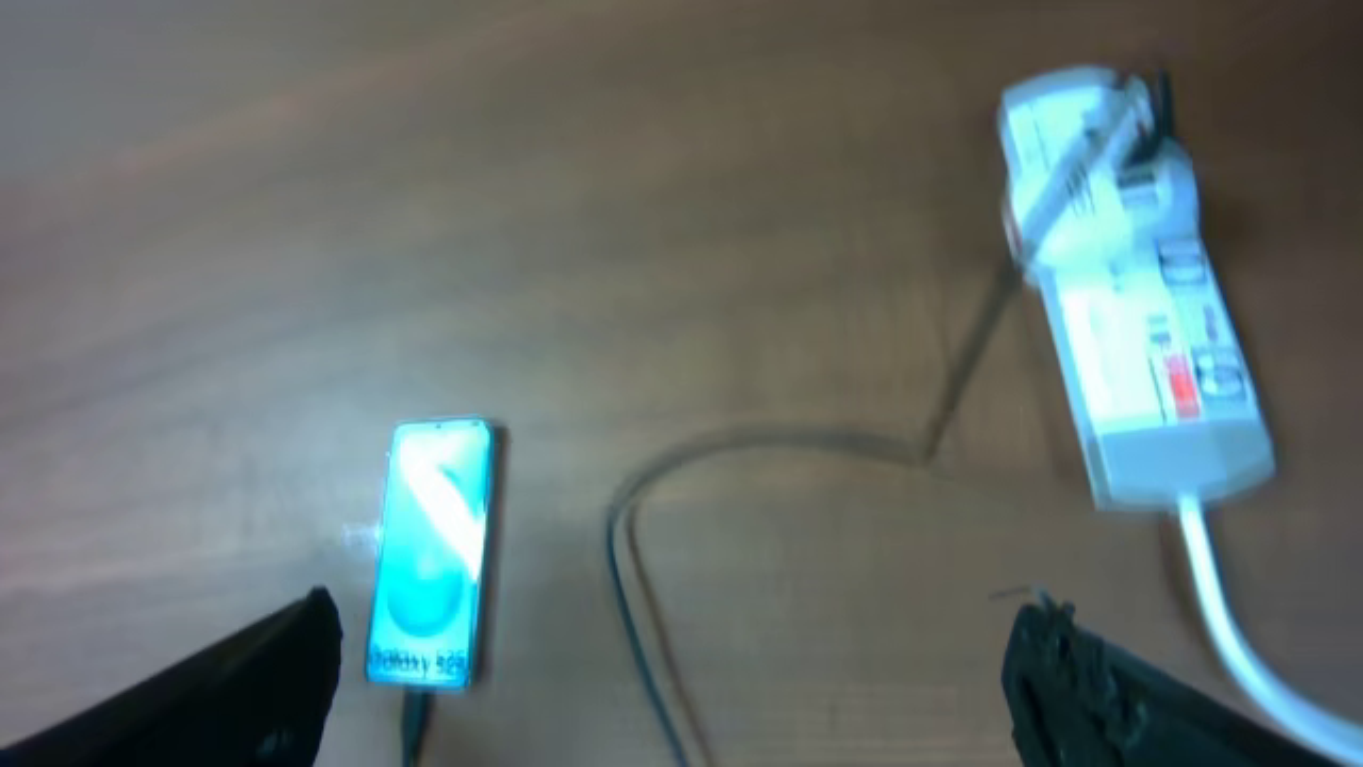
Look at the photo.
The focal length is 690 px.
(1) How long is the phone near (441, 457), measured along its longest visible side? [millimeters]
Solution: about 148 mm
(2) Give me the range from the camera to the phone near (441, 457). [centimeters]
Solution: about 41.1 cm
